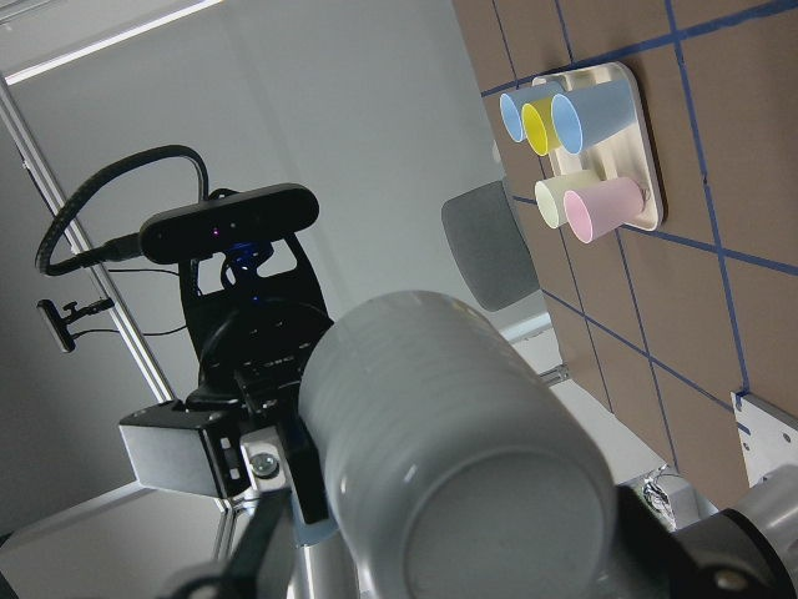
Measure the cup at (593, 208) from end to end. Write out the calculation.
Physical size ≈ 10.0 cm
Edges: (568, 221), (638, 186)
Size in pixels = √((638 - 568)² + (221 - 186)²) = 78 px
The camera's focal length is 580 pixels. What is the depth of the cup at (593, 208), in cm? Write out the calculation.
Depth = focal length × physical size / size in pixels = 580 × 10.0 / 78 = 74.4 cm
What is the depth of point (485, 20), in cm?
105.1
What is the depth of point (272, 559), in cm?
11.7
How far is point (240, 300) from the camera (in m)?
0.273
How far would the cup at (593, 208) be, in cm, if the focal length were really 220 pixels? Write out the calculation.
Depth = focal length × physical size / size in pixels = 220 × 10.0 / 78 = 28.2 cm
